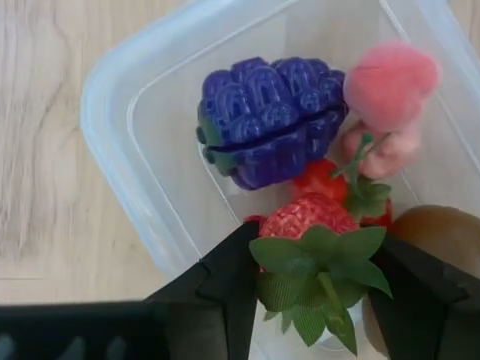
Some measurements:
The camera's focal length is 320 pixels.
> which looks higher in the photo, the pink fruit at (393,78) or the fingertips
In the photo, the pink fruit at (393,78) appears higher than the fingertips.
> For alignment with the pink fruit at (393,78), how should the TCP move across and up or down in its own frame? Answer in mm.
It's 26 mm to the right and 51 mm up.
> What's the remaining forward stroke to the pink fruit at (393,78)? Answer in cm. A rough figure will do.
Approximately 2 cm.
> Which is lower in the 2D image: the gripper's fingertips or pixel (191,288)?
Pixel (191,288) is lower in the 2D image.
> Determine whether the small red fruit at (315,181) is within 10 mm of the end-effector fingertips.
no
